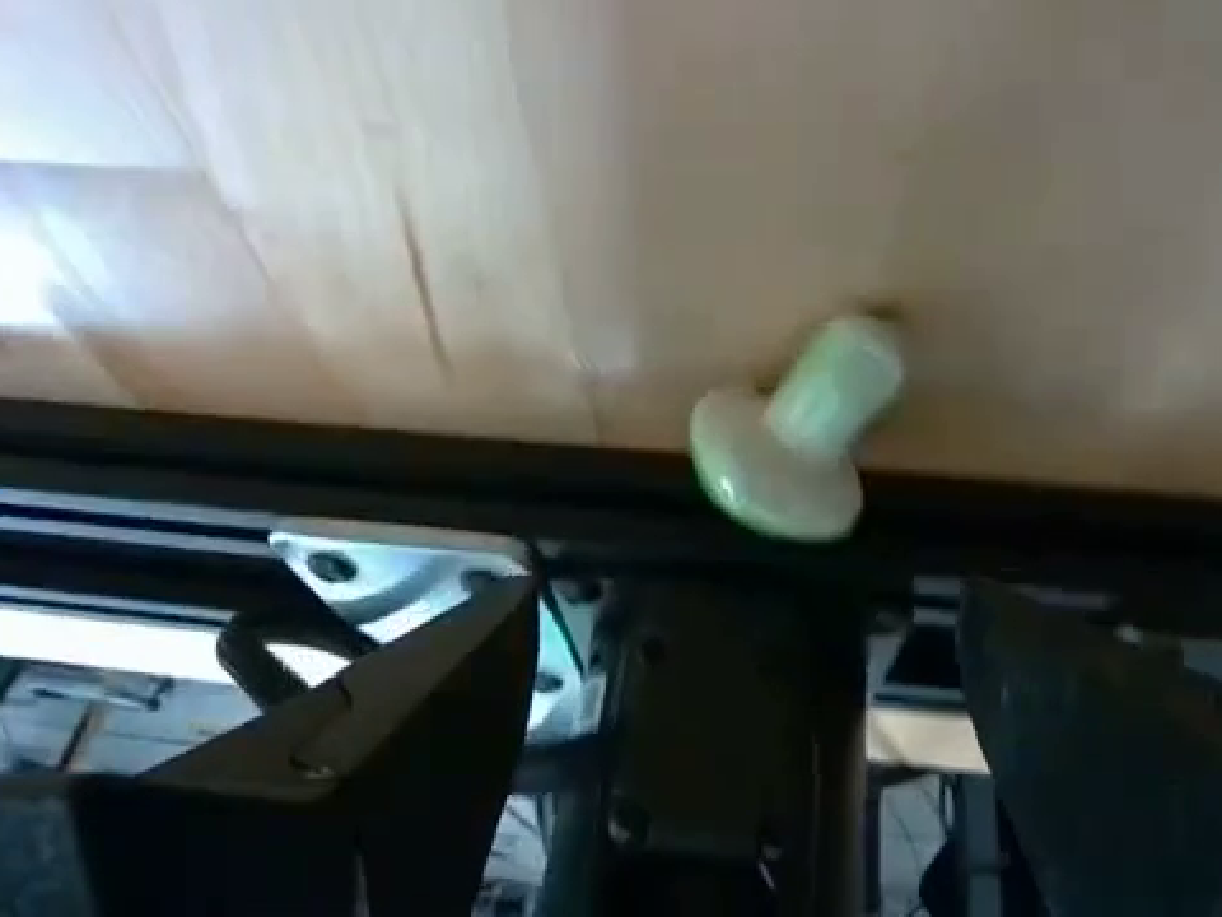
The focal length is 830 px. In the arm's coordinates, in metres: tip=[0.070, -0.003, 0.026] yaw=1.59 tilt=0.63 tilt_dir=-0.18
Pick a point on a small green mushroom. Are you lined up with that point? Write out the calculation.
Small green mushroom: pixel (800, 434)
Where the gripper would land if lowered vertically: (776, 436)
Error right in the image ≈ 0.004 m
Error up in the image ≈ 0.001 m
Image right, in the arm's axes = (cos(yaw), sin(yaw)) = (cos(1.59), sin(1.59)) = (-0.019, 1.000)
Image up, in the arm's axes = (-sin(yaw), cos(yaw)) = (-1.000, -0.019)
Move = error right × image right + error up × image up = 0.004 × (-0.019, 1.000) + 0.001 × (-1.000, -0.019) = (-0.001, 0.004) m
New position = tip + move = (0.070, -0.003) + (-0.001, 0.004) = (0.069, 0.001) m
Distance to move = √((-0.001)² + 0.004²) = 0.004 m
Lined up (within 0.02 m)? 0.004 < 0.02, so yes
